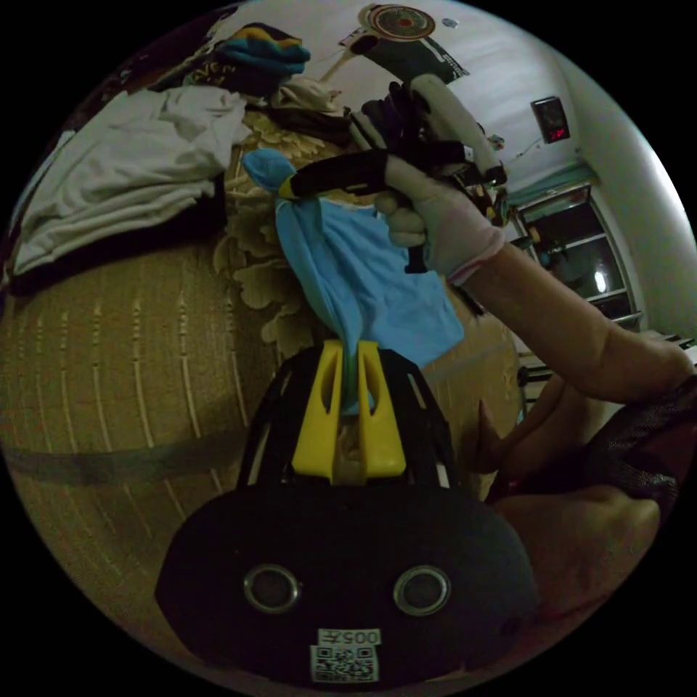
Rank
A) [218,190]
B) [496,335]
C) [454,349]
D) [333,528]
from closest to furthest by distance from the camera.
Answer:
[333,528] < [218,190] < [454,349] < [496,335]

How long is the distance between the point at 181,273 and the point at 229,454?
212 mm

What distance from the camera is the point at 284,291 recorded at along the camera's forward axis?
0.841ft

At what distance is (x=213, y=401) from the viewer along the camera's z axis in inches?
7.26

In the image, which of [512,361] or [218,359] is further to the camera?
[512,361]

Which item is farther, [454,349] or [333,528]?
[454,349]

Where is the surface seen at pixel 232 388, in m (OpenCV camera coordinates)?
(-0.131, 0.039, 0.200)

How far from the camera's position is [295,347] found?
0.833 ft

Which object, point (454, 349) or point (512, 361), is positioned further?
point (512, 361)

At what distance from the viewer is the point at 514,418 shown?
0.96m

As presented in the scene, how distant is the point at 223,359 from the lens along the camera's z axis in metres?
0.20

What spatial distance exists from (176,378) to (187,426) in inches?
1.99

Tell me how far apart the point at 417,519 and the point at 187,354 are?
0.773 feet

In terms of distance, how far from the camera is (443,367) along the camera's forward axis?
0.46 metres

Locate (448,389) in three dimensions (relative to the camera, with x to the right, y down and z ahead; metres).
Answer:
(0.235, 0.087, 0.461)

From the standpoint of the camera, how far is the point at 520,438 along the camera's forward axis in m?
0.45

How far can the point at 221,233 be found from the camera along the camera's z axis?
20.8cm

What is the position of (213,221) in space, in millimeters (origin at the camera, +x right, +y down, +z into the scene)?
(-161, -154, 174)

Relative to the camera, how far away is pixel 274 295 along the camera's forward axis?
0.25m

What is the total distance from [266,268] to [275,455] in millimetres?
250

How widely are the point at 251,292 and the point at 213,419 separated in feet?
0.51

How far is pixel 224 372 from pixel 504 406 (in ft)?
3.61

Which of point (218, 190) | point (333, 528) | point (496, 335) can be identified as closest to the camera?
point (333, 528)
